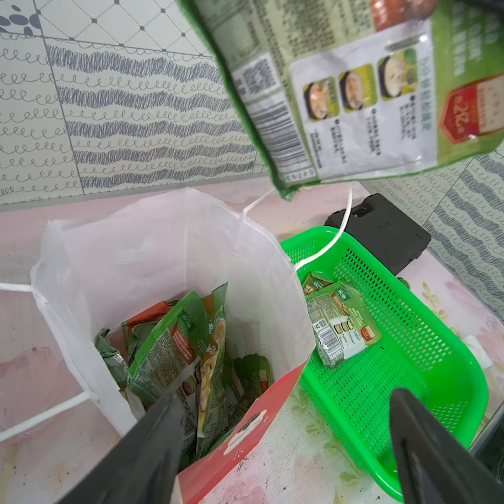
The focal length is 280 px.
To face the large green packet located at (368, 87) head-on, the hand should translate 3.9 centimeters right and 9.0 centimeters up.
Along the gripper's pointing direction, the large green packet located at (368, 87) lies ahead of the fingertips by 8.6 centimeters.
